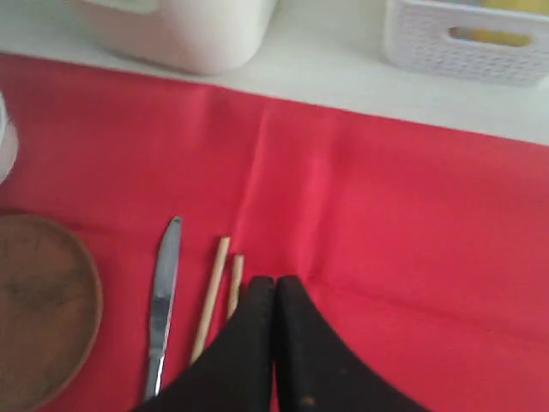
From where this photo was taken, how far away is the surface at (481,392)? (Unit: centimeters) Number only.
27.3
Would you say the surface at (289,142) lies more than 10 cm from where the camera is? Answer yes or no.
yes
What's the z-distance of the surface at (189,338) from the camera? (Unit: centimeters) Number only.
30.4
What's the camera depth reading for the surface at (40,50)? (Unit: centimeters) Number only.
39.4
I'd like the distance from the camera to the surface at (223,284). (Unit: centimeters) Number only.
31.0
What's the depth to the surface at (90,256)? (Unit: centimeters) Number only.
31.5
